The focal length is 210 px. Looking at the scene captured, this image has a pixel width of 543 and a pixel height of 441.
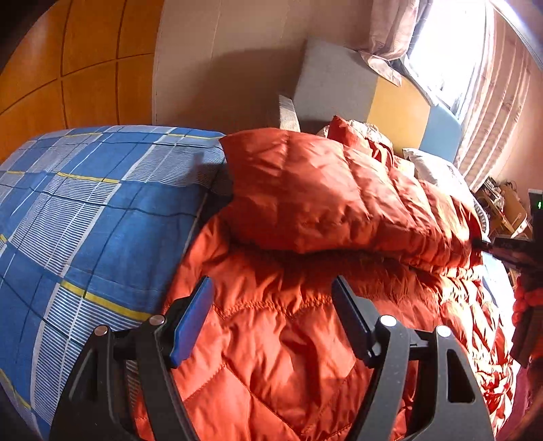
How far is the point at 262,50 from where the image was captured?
2.851ft

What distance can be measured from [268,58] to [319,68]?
1.252 ft

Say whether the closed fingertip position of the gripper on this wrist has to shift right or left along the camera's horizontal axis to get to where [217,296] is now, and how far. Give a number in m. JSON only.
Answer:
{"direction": "left", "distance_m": 0.036}

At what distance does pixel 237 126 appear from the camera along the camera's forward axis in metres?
1.22

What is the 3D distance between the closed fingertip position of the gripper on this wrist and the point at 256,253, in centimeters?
4.3

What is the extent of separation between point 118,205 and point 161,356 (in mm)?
214

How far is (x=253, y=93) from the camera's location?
1.06m

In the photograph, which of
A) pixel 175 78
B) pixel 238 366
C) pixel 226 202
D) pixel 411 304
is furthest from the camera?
pixel 175 78

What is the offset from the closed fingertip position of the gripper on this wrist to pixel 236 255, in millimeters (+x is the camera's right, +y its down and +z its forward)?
(-27, -12, 33)

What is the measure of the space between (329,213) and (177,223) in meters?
0.15

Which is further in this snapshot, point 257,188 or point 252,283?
point 257,188

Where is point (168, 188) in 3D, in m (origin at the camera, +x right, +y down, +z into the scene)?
(-0.125, -0.047, 0.231)

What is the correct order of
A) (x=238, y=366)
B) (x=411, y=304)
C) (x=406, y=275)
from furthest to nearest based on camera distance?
(x=406, y=275), (x=411, y=304), (x=238, y=366)

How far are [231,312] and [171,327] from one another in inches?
2.50

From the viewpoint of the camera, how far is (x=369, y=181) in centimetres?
17.8

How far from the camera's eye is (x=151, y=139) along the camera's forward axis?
30.8 centimetres

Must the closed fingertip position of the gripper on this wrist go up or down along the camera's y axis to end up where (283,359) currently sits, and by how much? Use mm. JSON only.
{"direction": "down", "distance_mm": 50}

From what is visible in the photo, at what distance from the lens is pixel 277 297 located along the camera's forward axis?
0.14 meters

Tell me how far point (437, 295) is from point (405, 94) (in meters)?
1.07

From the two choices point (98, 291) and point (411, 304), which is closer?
point (98, 291)

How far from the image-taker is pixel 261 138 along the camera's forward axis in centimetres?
20.5

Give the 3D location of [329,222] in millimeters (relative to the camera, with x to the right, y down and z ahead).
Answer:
(43, -4, 153)

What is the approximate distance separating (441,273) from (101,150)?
22.21 inches

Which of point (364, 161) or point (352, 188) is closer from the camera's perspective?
point (352, 188)

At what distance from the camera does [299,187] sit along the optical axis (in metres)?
0.16

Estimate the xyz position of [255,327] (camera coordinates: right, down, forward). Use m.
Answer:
(-0.010, 0.065, 0.125)

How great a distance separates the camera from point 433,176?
2.142 feet
